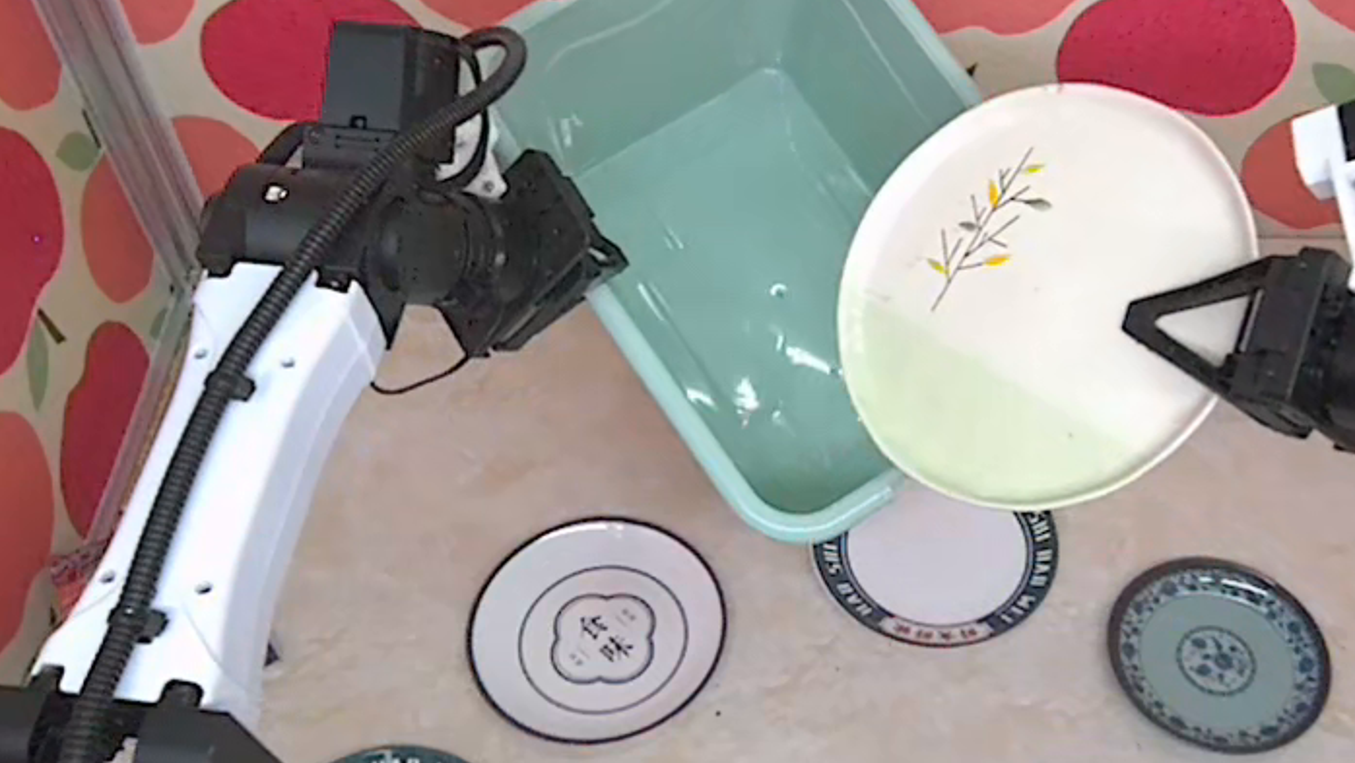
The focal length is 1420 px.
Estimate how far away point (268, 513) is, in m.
0.514
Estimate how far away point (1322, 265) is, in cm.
55.8
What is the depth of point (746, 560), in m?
1.032
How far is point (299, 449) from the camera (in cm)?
53.6
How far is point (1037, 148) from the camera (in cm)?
70.1
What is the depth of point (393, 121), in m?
0.625
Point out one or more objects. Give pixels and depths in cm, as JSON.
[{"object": "small blue patterned plate", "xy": [1227, 657], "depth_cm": 98.4}]
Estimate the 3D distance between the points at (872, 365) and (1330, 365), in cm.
23.2
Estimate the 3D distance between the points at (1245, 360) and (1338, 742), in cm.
49.2
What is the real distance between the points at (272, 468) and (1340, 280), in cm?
41.8
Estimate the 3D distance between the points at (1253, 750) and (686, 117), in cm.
58.5
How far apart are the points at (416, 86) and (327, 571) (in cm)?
50.5
